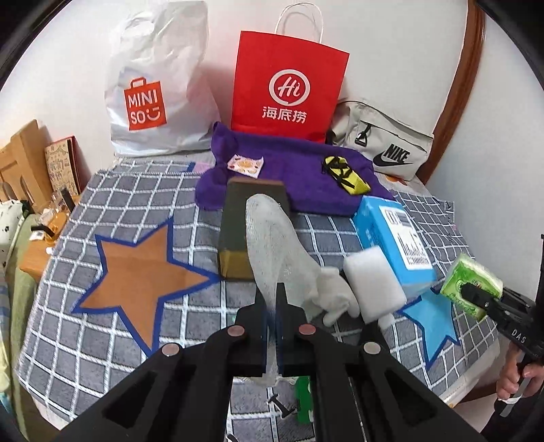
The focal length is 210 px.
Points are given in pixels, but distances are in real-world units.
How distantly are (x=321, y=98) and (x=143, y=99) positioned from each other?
1.165 ft

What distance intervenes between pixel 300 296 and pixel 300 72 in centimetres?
41.3

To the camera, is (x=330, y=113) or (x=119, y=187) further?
(x=330, y=113)

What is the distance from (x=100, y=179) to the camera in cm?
29.2

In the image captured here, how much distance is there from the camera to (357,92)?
0.451m

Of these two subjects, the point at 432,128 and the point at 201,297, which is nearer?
the point at 201,297

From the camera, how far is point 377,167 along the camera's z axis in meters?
0.480

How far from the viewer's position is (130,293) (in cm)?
19.7

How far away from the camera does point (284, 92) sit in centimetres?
35.8

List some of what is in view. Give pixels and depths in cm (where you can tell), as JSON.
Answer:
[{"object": "white foam net sleeve", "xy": [275, 238]}, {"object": "dark box", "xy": [235, 231], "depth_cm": 20.7}, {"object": "purple towel", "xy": [289, 170], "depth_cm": 40.1}, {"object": "checkered blanket", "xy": [136, 211], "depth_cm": 27.8}, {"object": "white sponge block", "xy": [374, 286], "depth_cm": 20.0}]

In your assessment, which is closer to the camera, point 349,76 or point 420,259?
point 420,259

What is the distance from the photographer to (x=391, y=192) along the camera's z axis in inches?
17.23

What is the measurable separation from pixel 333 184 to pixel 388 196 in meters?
0.118

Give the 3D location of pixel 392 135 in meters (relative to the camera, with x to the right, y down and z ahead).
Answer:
(0.320, -0.260, 0.423)

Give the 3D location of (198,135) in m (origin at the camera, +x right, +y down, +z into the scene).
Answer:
(-0.141, -0.203, 0.368)

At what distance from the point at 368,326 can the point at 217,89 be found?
0.571m

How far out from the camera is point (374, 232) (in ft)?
0.893

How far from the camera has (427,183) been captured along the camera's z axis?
2.100ft
